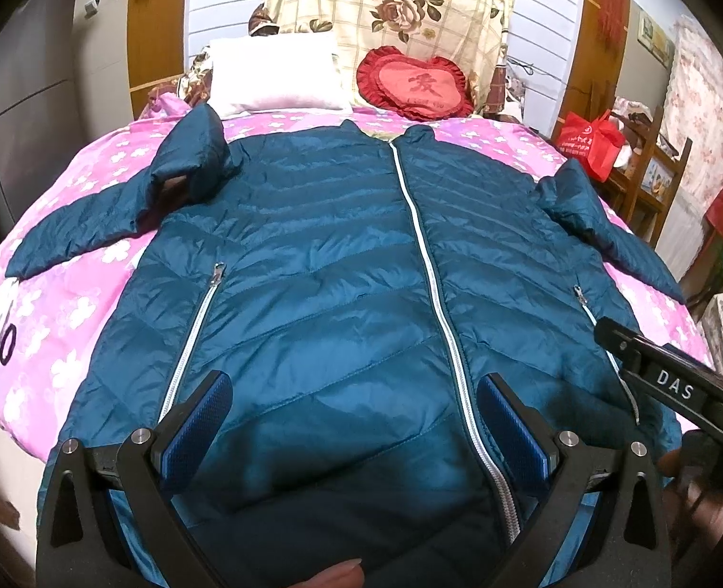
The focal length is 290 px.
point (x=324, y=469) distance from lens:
12.2 cm
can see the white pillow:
Yes
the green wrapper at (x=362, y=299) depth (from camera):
No green wrapper visible
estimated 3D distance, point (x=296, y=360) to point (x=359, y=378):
3.8 cm
